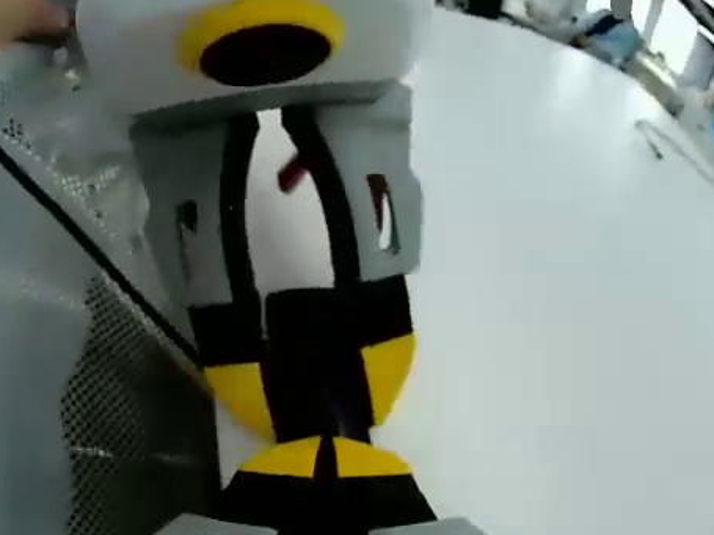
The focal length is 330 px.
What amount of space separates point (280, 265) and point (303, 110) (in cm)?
10.0

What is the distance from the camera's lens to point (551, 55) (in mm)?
493

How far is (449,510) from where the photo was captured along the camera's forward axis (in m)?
0.119

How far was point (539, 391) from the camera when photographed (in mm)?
153

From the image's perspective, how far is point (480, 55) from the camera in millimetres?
392

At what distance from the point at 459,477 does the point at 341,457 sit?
0.267 ft

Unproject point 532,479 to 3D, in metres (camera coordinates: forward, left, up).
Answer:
(0.128, -0.094, -0.106)

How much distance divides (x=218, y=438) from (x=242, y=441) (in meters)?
0.011

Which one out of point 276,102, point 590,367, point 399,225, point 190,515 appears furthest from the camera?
point 590,367

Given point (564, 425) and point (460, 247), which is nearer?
point (564, 425)

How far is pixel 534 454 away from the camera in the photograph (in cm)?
13.5

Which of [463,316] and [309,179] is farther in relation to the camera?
[309,179]

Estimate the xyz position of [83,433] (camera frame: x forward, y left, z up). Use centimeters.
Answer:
(10.6, 13.1, -8.2)

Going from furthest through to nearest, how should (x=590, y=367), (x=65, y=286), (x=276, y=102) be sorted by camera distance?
(x=590, y=367) > (x=65, y=286) > (x=276, y=102)

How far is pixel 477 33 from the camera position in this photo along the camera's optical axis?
0.469m

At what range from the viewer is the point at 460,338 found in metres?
0.165

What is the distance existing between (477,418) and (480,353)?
34 millimetres

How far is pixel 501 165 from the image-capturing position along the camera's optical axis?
0.805 ft

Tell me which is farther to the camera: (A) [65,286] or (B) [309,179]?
(B) [309,179]

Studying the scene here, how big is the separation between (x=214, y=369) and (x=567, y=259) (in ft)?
0.741

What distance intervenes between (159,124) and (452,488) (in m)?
0.183

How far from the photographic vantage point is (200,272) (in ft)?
0.312

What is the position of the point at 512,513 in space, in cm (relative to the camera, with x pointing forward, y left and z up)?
(11.8, -8.1, -12.0)
